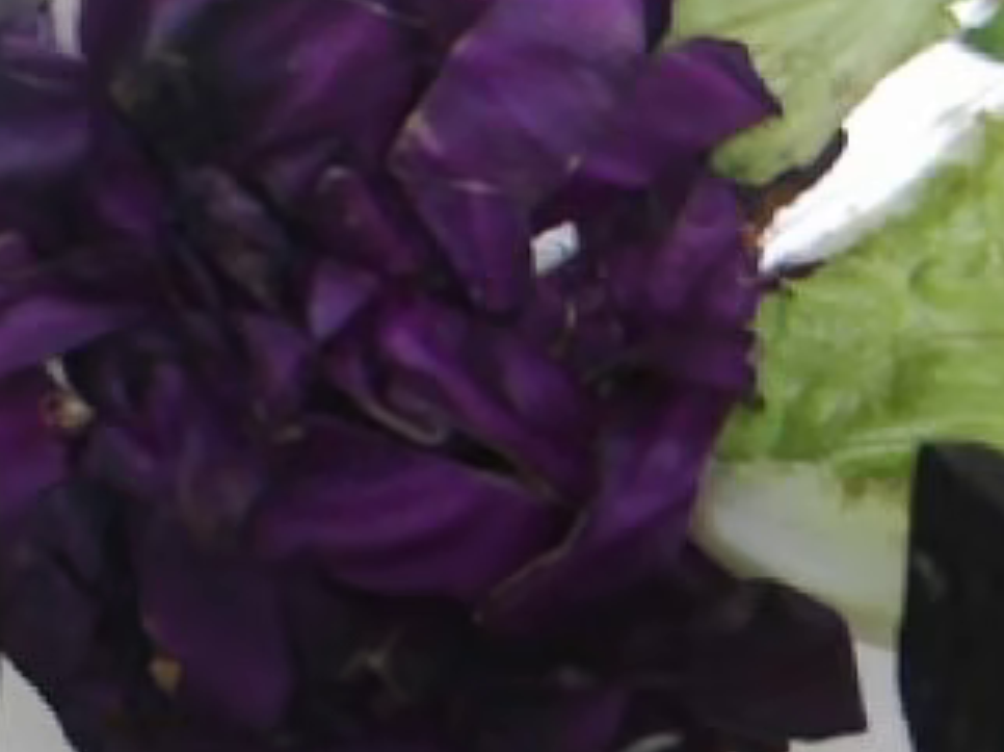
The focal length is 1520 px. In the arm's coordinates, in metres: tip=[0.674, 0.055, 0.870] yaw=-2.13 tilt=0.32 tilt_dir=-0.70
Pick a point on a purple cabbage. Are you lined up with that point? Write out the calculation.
Purple cabbage: at (322, 291)
Where the gripper would land: (426, 437)
Gap right in the image ≈ -0.012 m
Gap up in the image ≈ 0.015 m
Image right, in the arm's axes = (cos(yaw), sin(yaw)) = (cos(-2.13), sin(-2.13)) = (-0.531, -0.848)
Image up, in the arm's axes = (-sin(yaw), cos(yaw)) = (0.848, -0.531)
Move = gap right × image right + gap up × image up = -0.012 × (-0.531, -0.848) + 0.015 × (0.848, -0.531) = (0.019, 0.002) m
New position = tip + move = (0.674, 0.055) + (0.019, 0.002) = (0.693, 0.057) m
Distance to move = √(0.019² + 0.002²) = 0.019 m
Lined up (within 0.02 m)? 0.019 < 0.02, so yes
